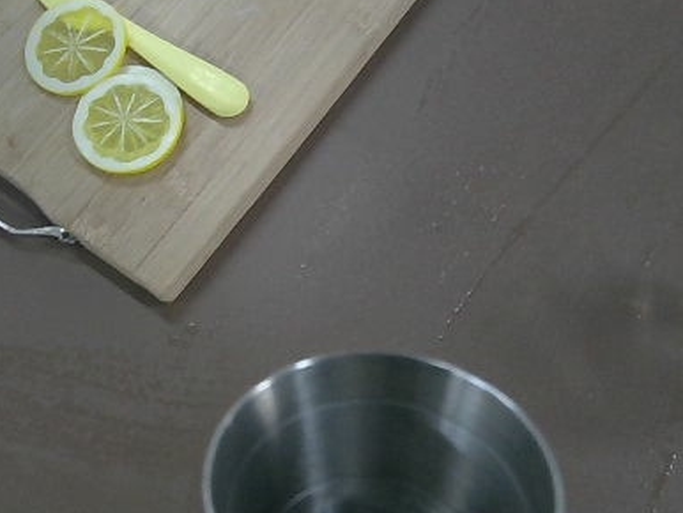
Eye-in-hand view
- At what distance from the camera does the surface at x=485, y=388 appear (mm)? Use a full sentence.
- The z-distance from the camera to the surface at x=485, y=388 is 165 mm.
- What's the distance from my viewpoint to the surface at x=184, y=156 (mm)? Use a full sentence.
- The distance from the camera to the surface at x=184, y=156 is 425 mm.
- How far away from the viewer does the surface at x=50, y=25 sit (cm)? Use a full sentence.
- The distance from the camera to the surface at x=50, y=25 is 44.8 cm.
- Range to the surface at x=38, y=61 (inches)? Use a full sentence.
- Along the camera's viewing axis, the surface at x=38, y=61 is 17.5 in out.
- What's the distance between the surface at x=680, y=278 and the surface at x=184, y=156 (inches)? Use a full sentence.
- Going straight from the surface at x=680, y=278 to the surface at x=184, y=156 covers 10.0 in.
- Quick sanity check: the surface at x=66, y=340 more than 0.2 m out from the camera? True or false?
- True.
